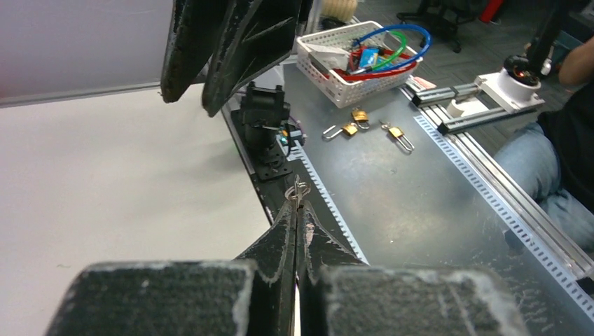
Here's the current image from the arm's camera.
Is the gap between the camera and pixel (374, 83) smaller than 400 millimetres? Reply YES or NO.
NO
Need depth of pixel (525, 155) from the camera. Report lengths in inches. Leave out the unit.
32.1
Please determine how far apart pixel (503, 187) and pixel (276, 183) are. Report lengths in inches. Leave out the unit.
20.9
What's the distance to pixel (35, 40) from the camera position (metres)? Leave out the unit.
0.592
